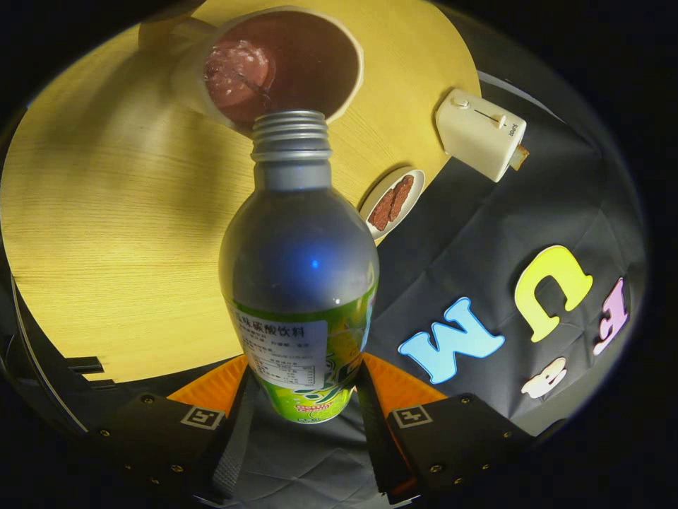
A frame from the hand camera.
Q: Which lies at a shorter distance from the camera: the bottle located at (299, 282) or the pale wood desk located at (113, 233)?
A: bottle
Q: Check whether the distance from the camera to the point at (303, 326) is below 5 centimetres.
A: No.
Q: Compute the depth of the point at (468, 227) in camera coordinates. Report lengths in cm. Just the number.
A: 63.4
